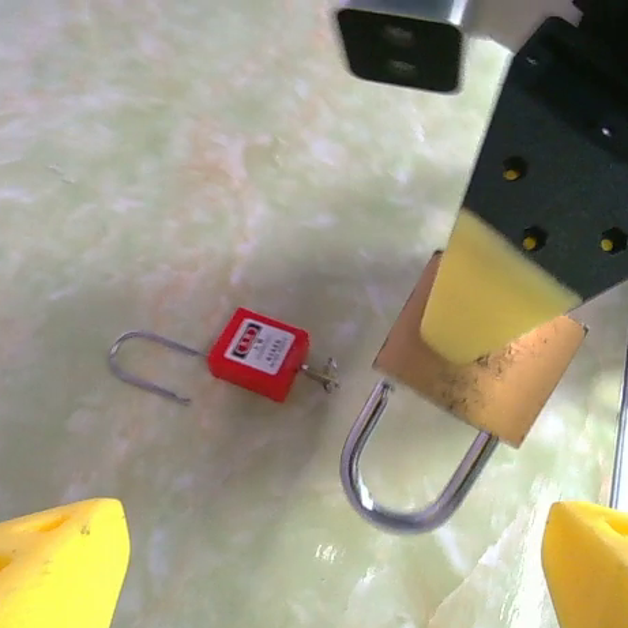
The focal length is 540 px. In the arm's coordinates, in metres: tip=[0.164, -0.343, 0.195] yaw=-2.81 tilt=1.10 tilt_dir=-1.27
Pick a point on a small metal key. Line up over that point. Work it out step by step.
Small metal key: pixel (326, 372)
Spot straight below the gripper: (310, 608)
Gap right in the picture ≈ 0.005 m
Gap up in the picture ≈ 0.122 m
Picture right, in the arm's axes = (cos(yaw), sin(yaw)) = (cos(-2.81), sin(-2.81)) = (-0.946, -0.326)
Picture up, in the arm's axes = (-sin(yaw), cos(yaw)) = (0.326, -0.946)
Move = gap right × picture right + gap up × picture up = 0.005 × (-0.946, -0.326) + 0.122 × (0.326, -0.946) = (0.035, -0.117) m
New position = tip + move = (0.164, -0.343) + (0.035, -0.117) = (0.199, -0.460) m
Length of the move = √(0.035² + (-0.117)²) = 0.122 m
Lined up before the move (within 0.02 m)? 0.122 ≥ 0.02, so no
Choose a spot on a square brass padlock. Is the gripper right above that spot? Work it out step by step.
Square brass padlock: pixel (499, 388)
Spot straight below the gripper: (310, 608)
Gap right in the picture ≈ 0.047 m
Gap up in the picture ≈ 0.040 m
Picture right, in the arm's axes = (cos(yaw), sin(yaw)) = (cos(-2.81), sin(-2.81)) = (-0.946, -0.326)
Picture up, in the arm's axes = (-sin(yaw), cos(yaw)) = (0.326, -0.946)
Move = gap right × picture right + gap up × picture up = 0.047 × (-0.946, -0.326) + 0.040 × (0.326, -0.946) = (-0.031, -0.053) m
New position = tip + move = (0.164, -0.343) + (-0.031, -0.053) = (0.133, -0.396) m
Length of the move = √((-0.031)² + (-0.053)²) = 0.061 m
Lined up (within 0.02 m)? 0.061 ≥ 0.02, so no
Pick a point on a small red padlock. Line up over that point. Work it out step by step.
Small red padlock: pixel (256, 353)
Spot straight below the gripper: (310, 608)
Gap right in the picture ≈ -0.034 m
Gap up in the picture ≈ 0.122 m
Picture right, in the arm's axes = (cos(yaw), sin(yaw)) = (cos(-2.81), sin(-2.81)) = (-0.946, -0.326)
Picture up, in the arm's axes = (-sin(yaw), cos(yaw)) = (0.326, -0.946)
Move = gap right × picture right + gap up × picture up = -0.034 × (-0.946, -0.326) + 0.122 × (0.326, -0.946) = (0.072, -0.104) m
New position = tip + move = (0.164, -0.343) + (0.072, -0.104) = (0.236, -0.447) m
Length of the move = √(0.072² + (-0.104)²) = 0.126 m
Lined up before the move (within 0.02 m)? 0.126 ≥ 0.02, so no
